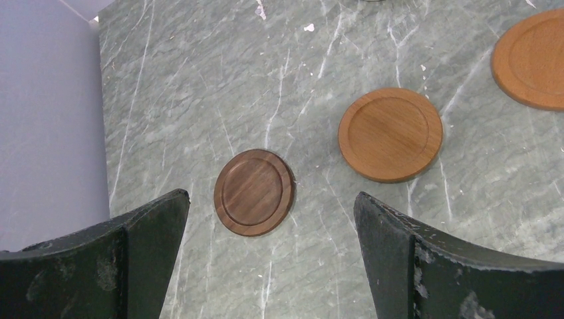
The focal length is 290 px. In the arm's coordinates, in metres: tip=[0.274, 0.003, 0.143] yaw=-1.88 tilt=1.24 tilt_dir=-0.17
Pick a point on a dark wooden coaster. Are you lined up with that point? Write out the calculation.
Dark wooden coaster: pixel (254, 192)
Spot straight below the gripper: (326, 223)
Error right in the picture: about -0.072 m
Error up in the picture: about 0.033 m
Picture right, in the arm's axes = (cos(yaw), sin(yaw)) = (cos(-1.88), sin(-1.88)) = (-0.304, -0.953)
Picture up, in the arm's axes = (-sin(yaw), cos(yaw)) = (0.953, -0.304)
Move = error right * picture right + error up * picture up = -0.072 * (-0.304, -0.953) + 0.033 * (0.953, -0.304) = (0.053, 0.059) m
Goal = tip + move = (0.274, 0.003) + (0.053, 0.059) = (0.327, 0.062) m
Distance to move = sqrt(0.053^2 + 0.059^2) = 0.079 m
Lined up (within 0.02 m)? 0.079 >= 0.02, so no
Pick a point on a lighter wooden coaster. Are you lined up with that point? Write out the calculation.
Lighter wooden coaster: pixel (390, 134)
Spot straight below the gripper: (326, 223)
Error right in the picture: about 0.063 m
Error up in the picture: about 0.077 m
Picture right, in the arm's axes = (cos(yaw), sin(yaw)) = (cos(-1.88), sin(-1.88)) = (-0.304, -0.953)
Picture up, in the arm's axes = (-sin(yaw), cos(yaw)) = (0.953, -0.304)
Move = error right * picture right + error up * picture up = 0.063 * (-0.304, -0.953) + 0.077 * (0.953, -0.304) = (0.054, -0.083) m
Goal = tip + move = (0.274, 0.003) + (0.054, -0.083) = (0.328, -0.080) m
Distance to move = sqrt(0.054^2 + (-0.083)^2) = 0.099 m
Lined up (within 0.02 m)? 0.099 >= 0.02, so no
